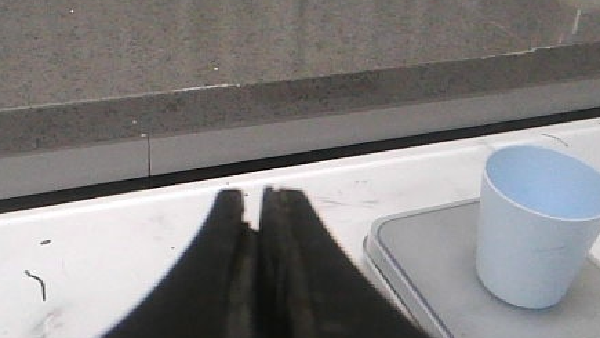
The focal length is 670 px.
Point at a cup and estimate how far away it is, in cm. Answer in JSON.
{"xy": [534, 262], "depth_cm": 40.8}
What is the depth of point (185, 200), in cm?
58.2
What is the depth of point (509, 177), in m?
0.440
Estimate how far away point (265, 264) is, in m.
0.103
